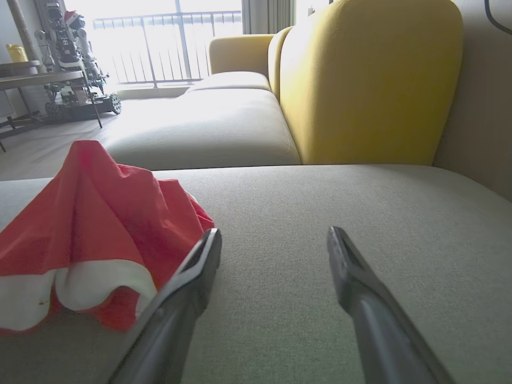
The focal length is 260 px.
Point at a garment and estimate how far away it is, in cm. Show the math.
Location: (83, 235)
Edge pixels: (22, 331), (151, 173)
Apparent size = √((151 − 22)² + (331 − 173)²) = 204 px
Physical size ≈ 14.6 cm
Depth = focal length × physical size ÷ apparent size = 260 × 14.6 ÷ 204 = 18.6 cm
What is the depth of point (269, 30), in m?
3.240
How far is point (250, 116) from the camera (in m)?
0.910
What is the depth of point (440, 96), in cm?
55.1
